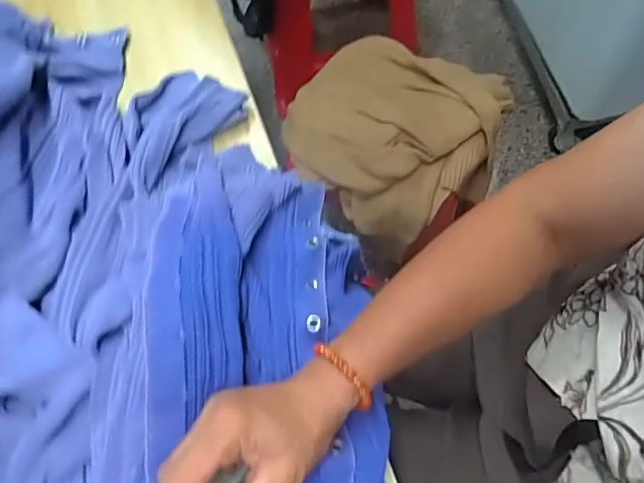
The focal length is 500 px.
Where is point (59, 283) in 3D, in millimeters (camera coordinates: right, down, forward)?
(-212, 34, 418)

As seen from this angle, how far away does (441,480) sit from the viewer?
1.400 feet

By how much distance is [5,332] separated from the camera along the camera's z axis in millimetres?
398

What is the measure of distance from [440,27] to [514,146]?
1.405ft

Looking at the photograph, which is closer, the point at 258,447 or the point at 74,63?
the point at 258,447

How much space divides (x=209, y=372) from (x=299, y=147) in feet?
1.540

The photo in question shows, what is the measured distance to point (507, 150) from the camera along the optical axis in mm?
1263

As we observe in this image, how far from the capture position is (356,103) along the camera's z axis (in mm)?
763

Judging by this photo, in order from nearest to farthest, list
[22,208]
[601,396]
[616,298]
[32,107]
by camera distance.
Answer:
1. [601,396]
2. [616,298]
3. [22,208]
4. [32,107]

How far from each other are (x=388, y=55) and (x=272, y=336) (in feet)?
1.928

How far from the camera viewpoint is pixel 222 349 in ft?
1.194

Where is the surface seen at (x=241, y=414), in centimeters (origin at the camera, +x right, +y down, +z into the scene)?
(-4.9, 10.6, 31.0)

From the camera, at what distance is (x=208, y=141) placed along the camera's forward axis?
515 mm

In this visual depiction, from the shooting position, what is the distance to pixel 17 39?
484mm

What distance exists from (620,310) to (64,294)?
1.412 ft

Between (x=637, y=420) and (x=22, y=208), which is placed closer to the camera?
(x=637, y=420)

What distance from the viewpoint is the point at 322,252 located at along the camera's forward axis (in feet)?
1.448

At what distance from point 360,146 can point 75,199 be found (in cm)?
39.3

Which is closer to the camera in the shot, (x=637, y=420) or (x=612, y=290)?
(x=637, y=420)

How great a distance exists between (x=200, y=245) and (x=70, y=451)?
0.169 meters

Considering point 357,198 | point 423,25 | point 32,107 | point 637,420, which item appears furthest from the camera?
point 423,25

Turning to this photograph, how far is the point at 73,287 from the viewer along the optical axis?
414 mm

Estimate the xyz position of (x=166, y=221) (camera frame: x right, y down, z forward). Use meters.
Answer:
(-0.129, -0.017, 0.425)
